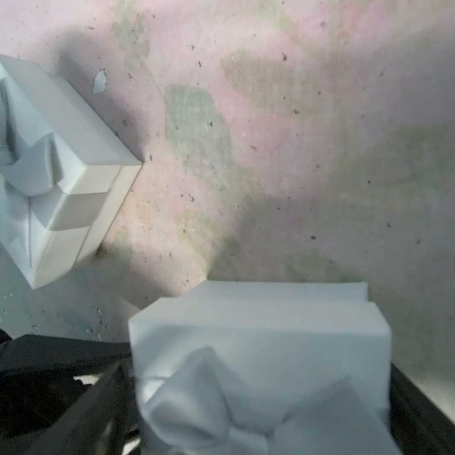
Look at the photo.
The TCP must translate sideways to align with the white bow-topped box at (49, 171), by 3.0 in to the left.
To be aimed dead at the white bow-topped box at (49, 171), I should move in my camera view up.
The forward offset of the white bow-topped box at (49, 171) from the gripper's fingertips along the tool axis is 1.8 in.
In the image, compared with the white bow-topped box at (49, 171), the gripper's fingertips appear lower.
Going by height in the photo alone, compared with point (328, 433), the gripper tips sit higher.
